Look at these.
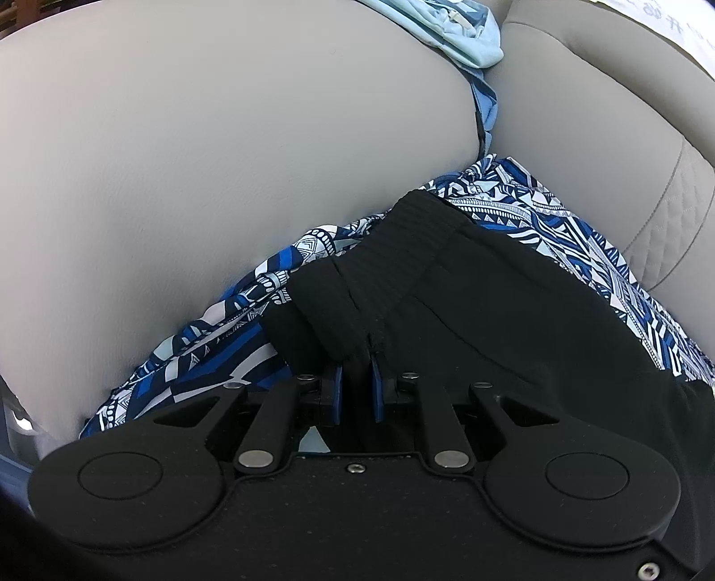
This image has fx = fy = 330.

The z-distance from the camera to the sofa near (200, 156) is 14.5 centimetres.
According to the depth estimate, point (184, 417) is 7.5 centimetres from the camera.
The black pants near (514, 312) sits 18.2 centimetres from the camera.
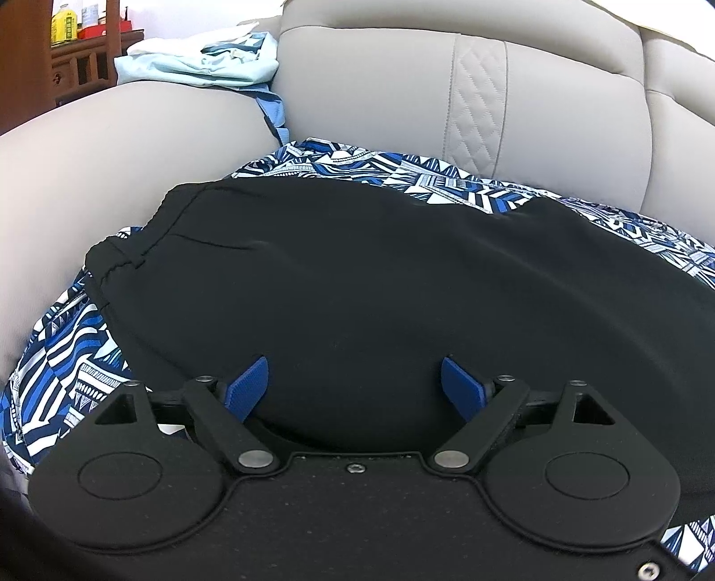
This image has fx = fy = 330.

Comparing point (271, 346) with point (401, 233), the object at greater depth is point (401, 233).
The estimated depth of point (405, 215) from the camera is 23.5 centimetres.
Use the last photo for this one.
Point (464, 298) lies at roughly 17.9 centimetres from the camera.
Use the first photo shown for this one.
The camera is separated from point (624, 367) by 16.7 centimetres.
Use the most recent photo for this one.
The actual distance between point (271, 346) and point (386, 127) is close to 42.2 centimetres.
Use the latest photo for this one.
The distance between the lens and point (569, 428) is 6.2 centimetres.
